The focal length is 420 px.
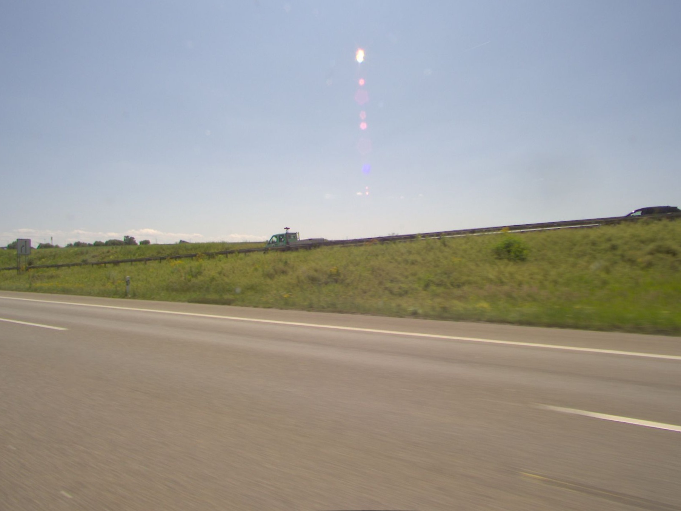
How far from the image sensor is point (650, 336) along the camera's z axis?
8985mm

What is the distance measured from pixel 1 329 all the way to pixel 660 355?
14376 millimetres

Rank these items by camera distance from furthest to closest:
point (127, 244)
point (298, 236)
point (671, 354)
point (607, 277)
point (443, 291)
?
point (127, 244), point (298, 236), point (443, 291), point (607, 277), point (671, 354)

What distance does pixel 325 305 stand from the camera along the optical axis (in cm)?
1569

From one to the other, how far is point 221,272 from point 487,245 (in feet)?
59.0

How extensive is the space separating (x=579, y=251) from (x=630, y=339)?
11548 millimetres

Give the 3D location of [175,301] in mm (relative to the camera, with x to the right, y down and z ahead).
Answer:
(-7446, 1999, 19431)

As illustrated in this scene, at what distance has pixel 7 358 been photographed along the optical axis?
721cm

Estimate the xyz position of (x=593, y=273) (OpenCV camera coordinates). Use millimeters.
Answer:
(10480, 723, 16638)

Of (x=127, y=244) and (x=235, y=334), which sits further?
(x=127, y=244)

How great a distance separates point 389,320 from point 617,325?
589 cm

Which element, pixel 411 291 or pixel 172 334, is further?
pixel 411 291

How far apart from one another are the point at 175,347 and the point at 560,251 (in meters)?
18.0

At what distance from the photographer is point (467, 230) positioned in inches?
1009

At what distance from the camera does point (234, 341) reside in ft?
28.8

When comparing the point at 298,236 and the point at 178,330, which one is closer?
the point at 178,330

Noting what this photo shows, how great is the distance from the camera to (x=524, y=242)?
21.0 m

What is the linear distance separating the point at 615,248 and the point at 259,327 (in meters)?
16.6

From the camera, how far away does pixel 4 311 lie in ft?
50.1

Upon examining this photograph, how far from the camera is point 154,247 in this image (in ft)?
204

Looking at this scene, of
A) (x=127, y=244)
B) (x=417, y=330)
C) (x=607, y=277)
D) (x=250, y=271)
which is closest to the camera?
(x=417, y=330)

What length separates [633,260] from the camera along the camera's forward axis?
1685 centimetres

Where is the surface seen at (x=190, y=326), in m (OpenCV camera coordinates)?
(-3.86, 1.77, 11.06)
